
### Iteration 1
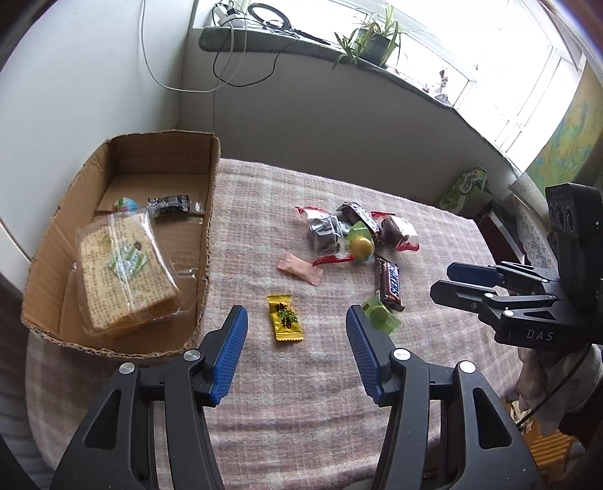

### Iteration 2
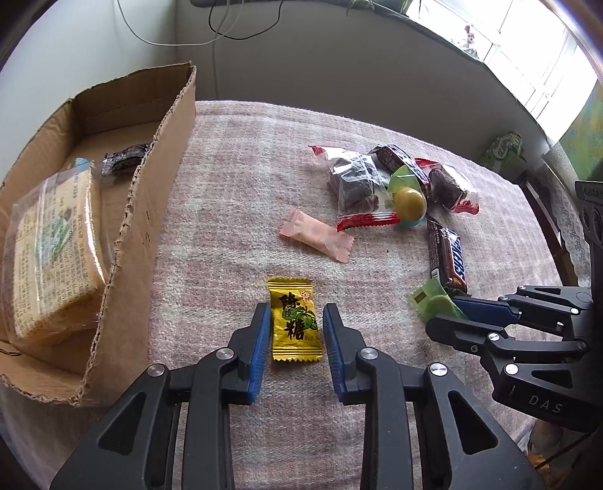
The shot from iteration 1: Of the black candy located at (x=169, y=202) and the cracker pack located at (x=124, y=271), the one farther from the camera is the black candy.
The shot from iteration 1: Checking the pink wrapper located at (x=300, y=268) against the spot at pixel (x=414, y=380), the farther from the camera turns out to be the pink wrapper located at (x=300, y=268).
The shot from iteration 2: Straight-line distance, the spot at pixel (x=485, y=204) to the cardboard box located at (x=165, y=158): 35.8 centimeters.
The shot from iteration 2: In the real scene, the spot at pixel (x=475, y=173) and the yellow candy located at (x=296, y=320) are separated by 35.9 centimeters, point to point.
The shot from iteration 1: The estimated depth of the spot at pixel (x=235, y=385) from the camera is 16.5 centimeters.
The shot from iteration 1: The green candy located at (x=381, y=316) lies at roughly 23.1 centimeters from the camera.
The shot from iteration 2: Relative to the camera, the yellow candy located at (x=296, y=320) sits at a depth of 11.6 centimeters.
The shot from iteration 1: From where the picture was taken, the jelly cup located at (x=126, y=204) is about 20.4 centimeters away.
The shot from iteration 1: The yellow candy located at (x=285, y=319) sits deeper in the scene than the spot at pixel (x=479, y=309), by 9.0 centimeters.
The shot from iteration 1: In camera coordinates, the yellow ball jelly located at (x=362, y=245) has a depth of 27.2 centimeters.
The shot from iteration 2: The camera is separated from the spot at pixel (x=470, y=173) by 26.5 centimeters.
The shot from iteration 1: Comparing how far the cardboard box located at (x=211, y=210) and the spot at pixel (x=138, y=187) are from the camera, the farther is the spot at pixel (x=138, y=187).
